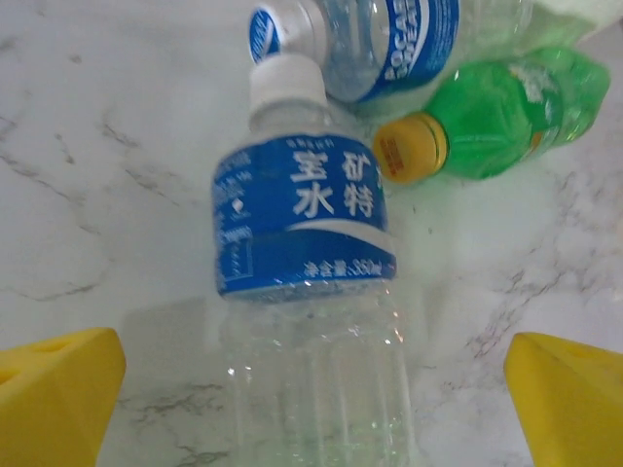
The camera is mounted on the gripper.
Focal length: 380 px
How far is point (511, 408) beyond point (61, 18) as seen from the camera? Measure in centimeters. 5.2
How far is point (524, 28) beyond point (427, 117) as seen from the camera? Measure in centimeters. 4.3
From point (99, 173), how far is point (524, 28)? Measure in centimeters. 23.4
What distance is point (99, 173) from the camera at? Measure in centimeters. 14.7
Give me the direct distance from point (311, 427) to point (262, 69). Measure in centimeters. 14.1
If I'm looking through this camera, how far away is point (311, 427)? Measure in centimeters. 15.0
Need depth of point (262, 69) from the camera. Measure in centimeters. 14.7
